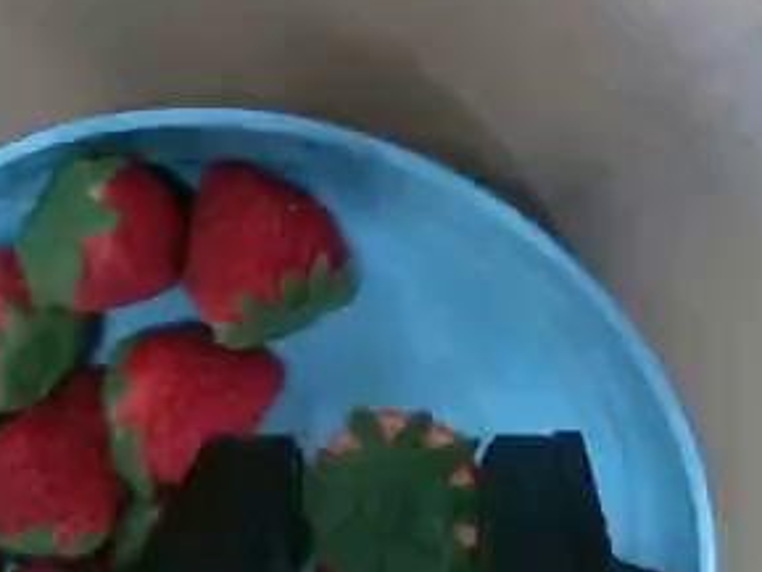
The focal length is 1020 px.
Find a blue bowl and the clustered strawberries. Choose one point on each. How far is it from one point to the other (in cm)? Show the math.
Blue bowl: at (660, 415), depth ≈ 19.8 cm
Clustered strawberries: at (46, 473), depth ≈ 20.3 cm
Difference in the image plane ≈ 12.2 cm
Depth difference = 20.3 - 19.8 = 0.5 cm
Distance = sqrt(difference in the image plane^2 + depth difference^2) = sqrt(12.2^2 + 0.5^2) = 12.2 cm
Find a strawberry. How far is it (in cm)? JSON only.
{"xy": [394, 510], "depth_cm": 14.2}
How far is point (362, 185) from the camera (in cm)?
20.4
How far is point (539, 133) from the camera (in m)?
0.21
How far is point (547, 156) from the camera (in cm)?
21.2
